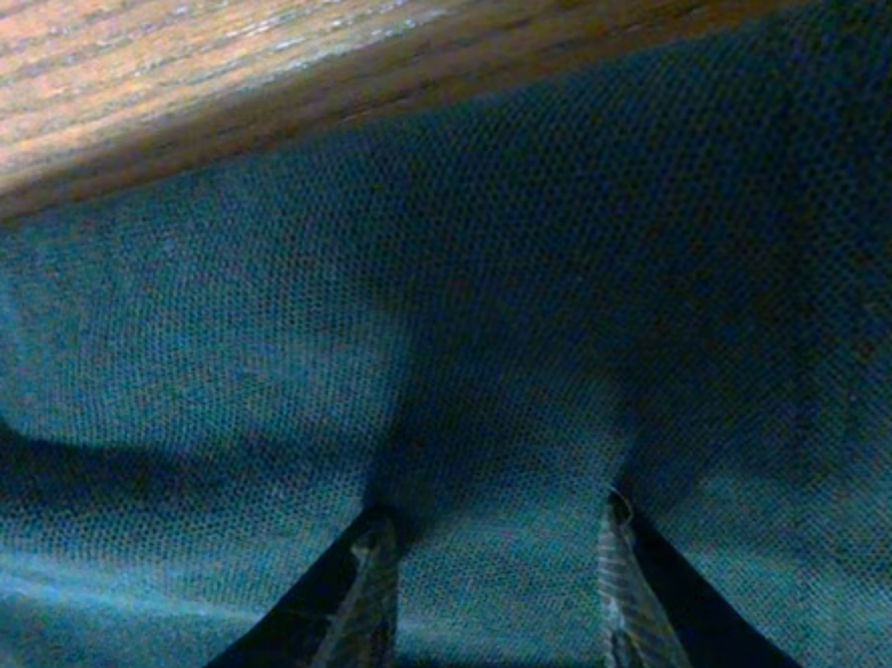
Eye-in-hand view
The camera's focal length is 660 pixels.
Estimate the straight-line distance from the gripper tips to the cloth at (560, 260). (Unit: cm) 4.6
